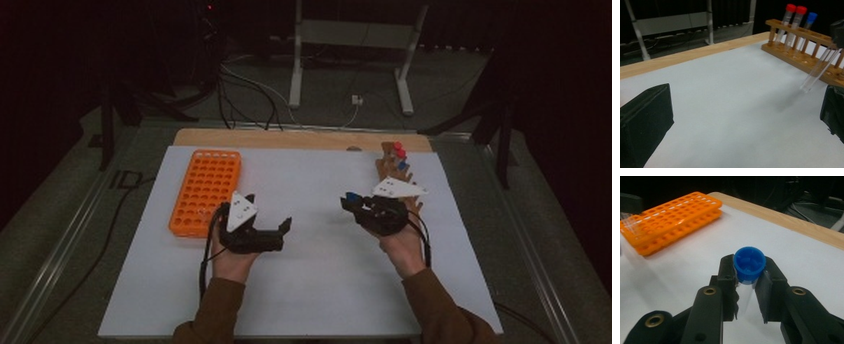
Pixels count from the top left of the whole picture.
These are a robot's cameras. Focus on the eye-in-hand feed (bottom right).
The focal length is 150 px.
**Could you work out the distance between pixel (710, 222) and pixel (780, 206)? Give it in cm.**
~137.0 centimeters

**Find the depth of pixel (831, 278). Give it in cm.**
~27.1 centimeters

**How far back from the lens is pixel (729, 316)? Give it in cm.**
~8.1 centimeters

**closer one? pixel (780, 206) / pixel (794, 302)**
pixel (794, 302)

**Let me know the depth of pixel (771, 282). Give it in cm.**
~7.4 centimeters

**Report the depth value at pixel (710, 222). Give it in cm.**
~42.4 centimeters

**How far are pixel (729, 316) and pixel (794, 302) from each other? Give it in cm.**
~3.5 centimeters

